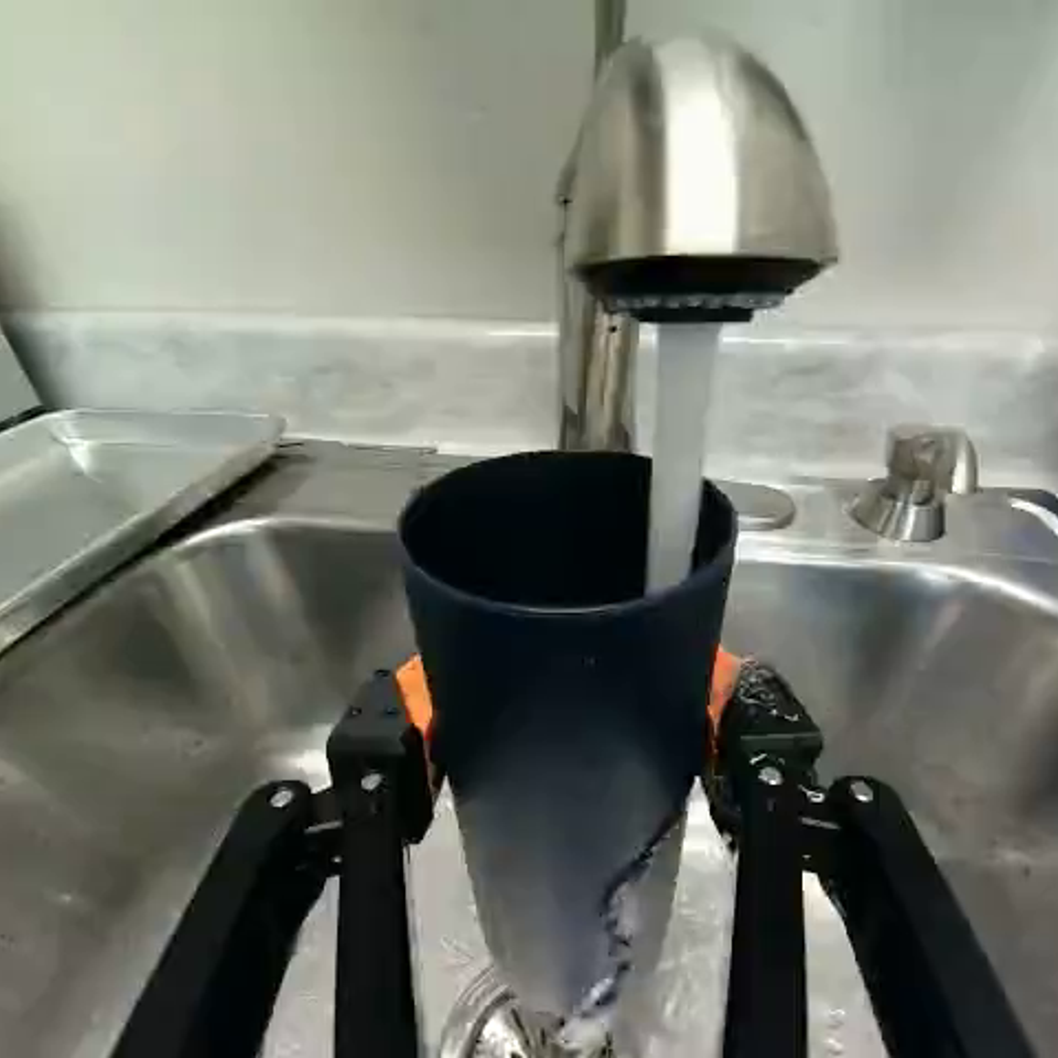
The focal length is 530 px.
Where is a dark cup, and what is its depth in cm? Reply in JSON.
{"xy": [569, 677], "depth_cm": 9.3}
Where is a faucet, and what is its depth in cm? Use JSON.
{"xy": [691, 192], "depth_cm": 9.0}
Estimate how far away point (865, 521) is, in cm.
33.2
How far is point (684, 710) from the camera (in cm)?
10.9
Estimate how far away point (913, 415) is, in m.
0.374
